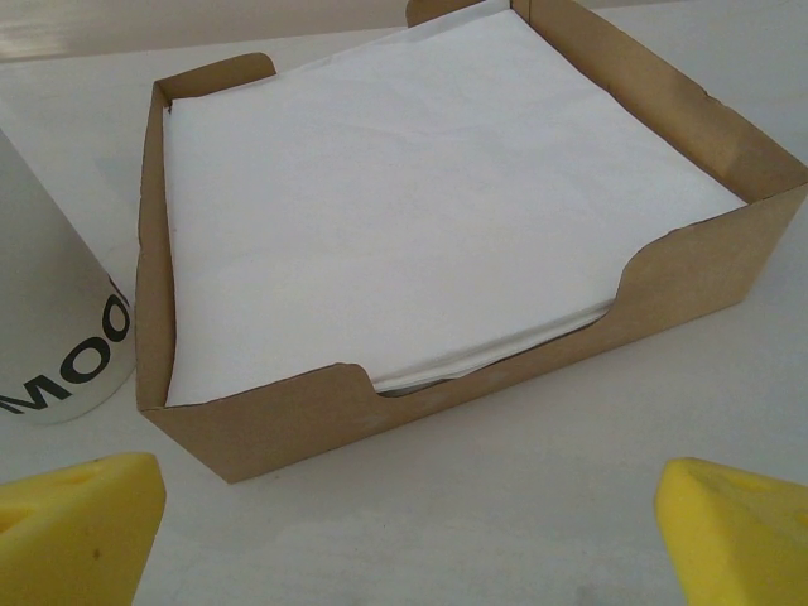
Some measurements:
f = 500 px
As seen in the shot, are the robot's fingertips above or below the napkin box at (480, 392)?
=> Below
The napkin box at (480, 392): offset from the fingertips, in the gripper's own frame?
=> 2.6 cm to the right / 3.4 cm down / 7.3 cm forward
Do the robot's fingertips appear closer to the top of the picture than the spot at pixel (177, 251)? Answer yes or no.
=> No
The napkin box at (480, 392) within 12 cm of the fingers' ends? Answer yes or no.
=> Yes
